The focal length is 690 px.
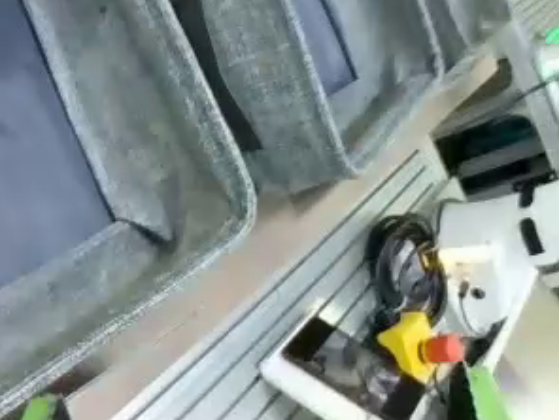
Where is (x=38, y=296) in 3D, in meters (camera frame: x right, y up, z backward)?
(-0.128, -0.046, -0.349)

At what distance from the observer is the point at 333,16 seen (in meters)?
0.666

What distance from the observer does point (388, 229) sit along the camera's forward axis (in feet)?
3.033

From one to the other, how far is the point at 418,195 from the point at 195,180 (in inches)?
27.00

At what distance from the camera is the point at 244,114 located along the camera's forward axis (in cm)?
45.4

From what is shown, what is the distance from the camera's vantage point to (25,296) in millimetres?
344

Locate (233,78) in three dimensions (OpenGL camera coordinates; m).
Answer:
(-0.030, 0.086, -0.444)

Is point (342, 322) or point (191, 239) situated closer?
point (191, 239)

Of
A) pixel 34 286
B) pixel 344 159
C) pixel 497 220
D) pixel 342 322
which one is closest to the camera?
pixel 34 286

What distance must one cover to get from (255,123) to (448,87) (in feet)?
1.561

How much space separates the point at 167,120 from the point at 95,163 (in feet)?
0.167

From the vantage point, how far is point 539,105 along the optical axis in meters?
1.947

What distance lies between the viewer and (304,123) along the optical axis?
0.442m

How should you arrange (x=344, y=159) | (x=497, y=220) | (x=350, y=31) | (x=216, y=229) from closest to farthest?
(x=216, y=229) < (x=344, y=159) < (x=350, y=31) < (x=497, y=220)

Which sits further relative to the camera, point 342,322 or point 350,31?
point 342,322

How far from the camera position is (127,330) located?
0.289m

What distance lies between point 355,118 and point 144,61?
0.256 metres

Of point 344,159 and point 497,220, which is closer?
point 344,159

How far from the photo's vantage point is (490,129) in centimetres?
245.8

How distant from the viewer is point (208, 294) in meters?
0.449

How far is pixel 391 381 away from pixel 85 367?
1.579 ft

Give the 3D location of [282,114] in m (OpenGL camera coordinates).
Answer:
(0.002, 0.062, -0.445)

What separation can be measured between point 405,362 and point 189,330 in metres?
0.442
